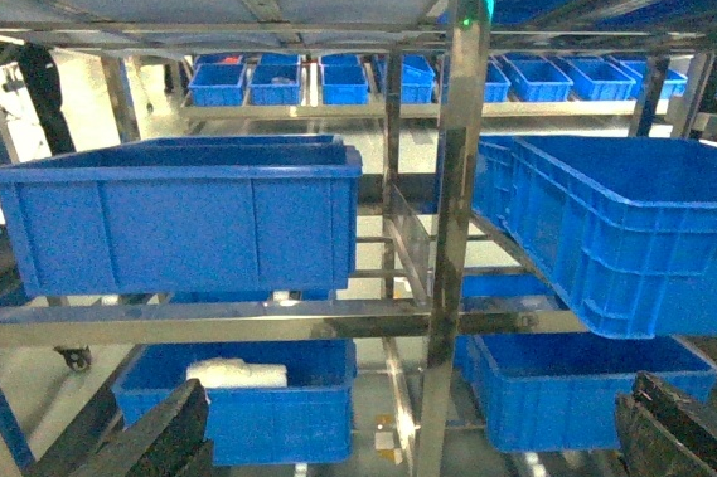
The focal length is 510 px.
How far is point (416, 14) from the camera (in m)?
0.632
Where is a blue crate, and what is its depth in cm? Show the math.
Pixel: (137, 217)
Edge pixels: (6, 219), (355, 212)
Apparent size = √((355 − 6)² + (219 − 212)²) = 349 px
Real size ≈ 44.5 cm
Distance = focal length × real size / apparent size = 510 × 44.5 / 349 = 65.0 cm
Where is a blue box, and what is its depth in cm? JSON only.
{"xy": [300, 422], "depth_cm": 92.0}
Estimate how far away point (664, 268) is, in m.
0.543
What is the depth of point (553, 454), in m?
1.015
